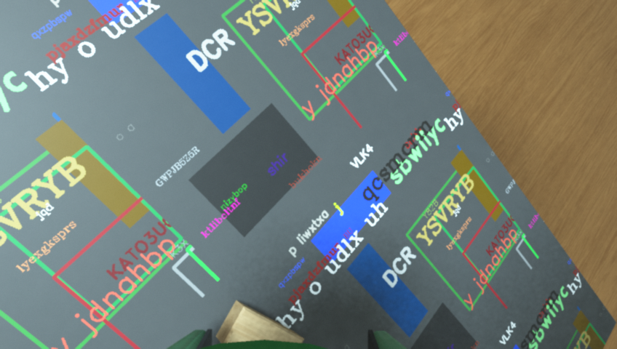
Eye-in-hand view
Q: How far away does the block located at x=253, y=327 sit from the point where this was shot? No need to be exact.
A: 7 in
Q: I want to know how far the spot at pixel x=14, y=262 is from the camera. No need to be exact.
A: 7 in
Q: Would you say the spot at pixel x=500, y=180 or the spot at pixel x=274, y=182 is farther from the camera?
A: the spot at pixel x=500, y=180
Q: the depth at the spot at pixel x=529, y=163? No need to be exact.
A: 61 in
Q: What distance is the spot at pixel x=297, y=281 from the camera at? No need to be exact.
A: 9 in
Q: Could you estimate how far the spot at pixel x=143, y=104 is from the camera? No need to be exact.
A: 8 in
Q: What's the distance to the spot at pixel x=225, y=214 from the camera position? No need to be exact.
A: 8 in
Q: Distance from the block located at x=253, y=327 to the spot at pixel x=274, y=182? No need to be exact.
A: 3 in
